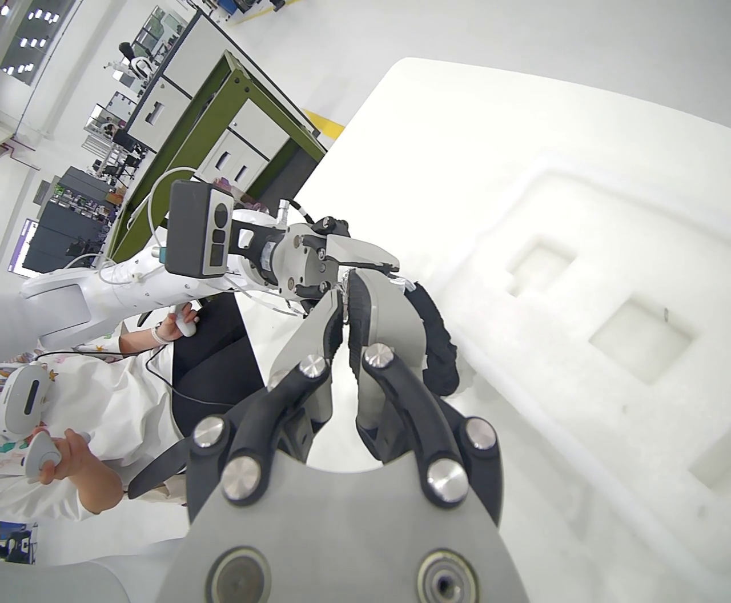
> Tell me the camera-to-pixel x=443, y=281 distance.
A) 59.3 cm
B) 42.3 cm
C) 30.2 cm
C)
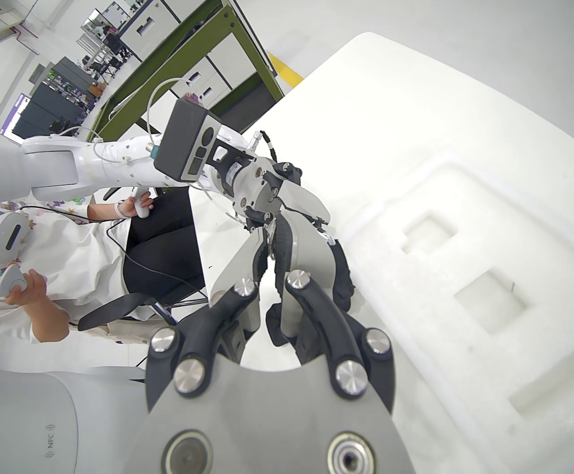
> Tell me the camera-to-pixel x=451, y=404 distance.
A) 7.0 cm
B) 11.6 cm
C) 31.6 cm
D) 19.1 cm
D)
